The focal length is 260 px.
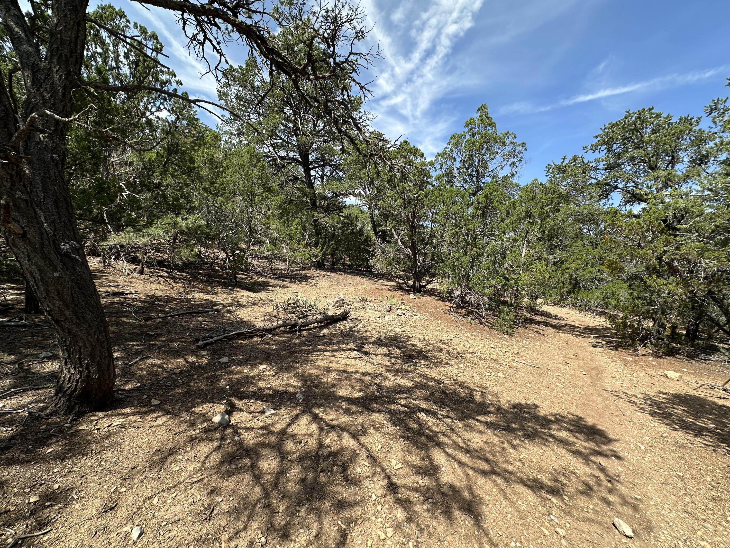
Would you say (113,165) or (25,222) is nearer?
(25,222)

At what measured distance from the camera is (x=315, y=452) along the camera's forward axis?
9.04ft

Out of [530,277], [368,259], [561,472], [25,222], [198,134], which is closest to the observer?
[25,222]

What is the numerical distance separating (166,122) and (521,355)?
12.4 meters

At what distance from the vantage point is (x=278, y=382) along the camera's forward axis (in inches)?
156

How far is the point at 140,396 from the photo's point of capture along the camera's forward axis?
10.5 ft

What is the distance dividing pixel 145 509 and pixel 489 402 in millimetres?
4363

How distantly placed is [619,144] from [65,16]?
17.6 m

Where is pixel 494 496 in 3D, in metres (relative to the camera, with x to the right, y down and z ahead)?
(1.29, 2.21, 2.55)

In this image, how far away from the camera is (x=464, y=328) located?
787 centimetres

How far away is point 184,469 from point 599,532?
3.87 m

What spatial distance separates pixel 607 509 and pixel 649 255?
6805mm

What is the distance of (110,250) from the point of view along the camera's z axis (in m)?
8.12

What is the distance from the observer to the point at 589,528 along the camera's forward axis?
237cm

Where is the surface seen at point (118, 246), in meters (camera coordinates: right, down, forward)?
(-6.99, -0.78, 7.23)

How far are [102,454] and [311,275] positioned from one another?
11.8 metres

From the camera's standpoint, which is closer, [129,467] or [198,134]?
[129,467]

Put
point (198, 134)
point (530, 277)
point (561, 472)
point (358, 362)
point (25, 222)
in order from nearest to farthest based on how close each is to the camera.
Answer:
point (25, 222) < point (561, 472) < point (358, 362) < point (198, 134) < point (530, 277)

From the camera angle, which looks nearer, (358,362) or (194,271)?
(358,362)

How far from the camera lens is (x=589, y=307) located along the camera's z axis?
15.7 meters

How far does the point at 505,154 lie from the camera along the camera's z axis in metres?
14.3

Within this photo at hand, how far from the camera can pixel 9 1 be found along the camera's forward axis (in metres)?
2.27

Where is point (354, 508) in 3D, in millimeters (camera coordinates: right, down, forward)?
(-96, 2080, 2270)
